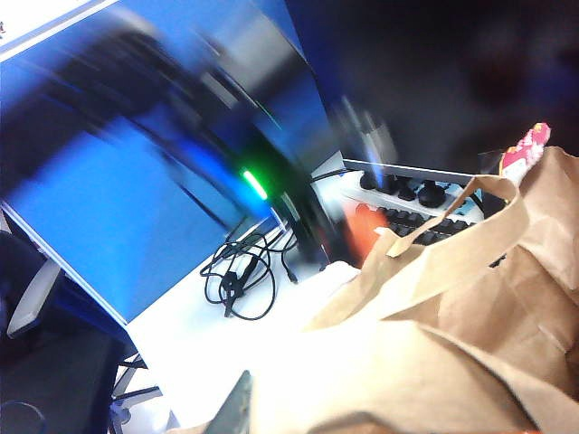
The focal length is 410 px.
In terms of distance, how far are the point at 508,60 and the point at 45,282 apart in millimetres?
978

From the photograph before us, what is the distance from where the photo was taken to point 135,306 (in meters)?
0.739

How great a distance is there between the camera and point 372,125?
517 millimetres

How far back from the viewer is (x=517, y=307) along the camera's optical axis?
32.6cm

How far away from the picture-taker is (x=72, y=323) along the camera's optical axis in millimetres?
1157

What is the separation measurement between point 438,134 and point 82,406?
93.5cm

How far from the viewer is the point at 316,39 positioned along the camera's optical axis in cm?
48.1

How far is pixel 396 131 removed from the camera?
0.495m

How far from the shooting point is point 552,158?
306 millimetres

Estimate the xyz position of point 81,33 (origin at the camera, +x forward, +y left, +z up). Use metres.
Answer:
(0.564, 0.291, 0.249)

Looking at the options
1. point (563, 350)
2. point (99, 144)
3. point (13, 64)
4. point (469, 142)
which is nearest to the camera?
point (563, 350)

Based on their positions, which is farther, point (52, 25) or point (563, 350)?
point (52, 25)

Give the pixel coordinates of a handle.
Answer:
(451,240)

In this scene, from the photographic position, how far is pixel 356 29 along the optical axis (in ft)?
1.422

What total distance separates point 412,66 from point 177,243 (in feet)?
1.679

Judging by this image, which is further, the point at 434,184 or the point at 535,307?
the point at 434,184

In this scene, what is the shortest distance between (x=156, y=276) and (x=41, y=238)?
0.651 ft

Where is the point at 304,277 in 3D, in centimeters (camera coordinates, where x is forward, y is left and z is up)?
(66.0, -1.6, -9.9)
